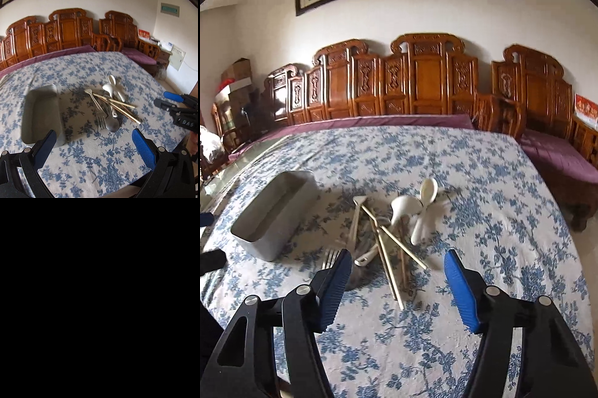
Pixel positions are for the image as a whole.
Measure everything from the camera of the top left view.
which is deeper pixel (22, 62) or the metal spoon at (111, 124)
=> pixel (22, 62)
I want to know how far pixel (53, 120) is from the camera. Give it in centimeters. No need to be exact.
=> about 27 cm
How far does the camera sit from the metal fork at (101, 120) (centimeters)? No need to be exact.
=> about 29 cm
Is distance camera to pixel (141, 41) smaller than 90 cm?
=> no
How far into the scene is the empty grey metal tray at (41, 115), counting from the camera (centimeters)? No need to be exact.
=> about 27 cm
What is the direct line distance between the metal fork at (101, 120) and the empty grey metal tray at (41, 115) (centimeters)? No need to be exact.
=> about 20 cm
Under 20 cm from the camera, pixel (84, 82)?
=> no
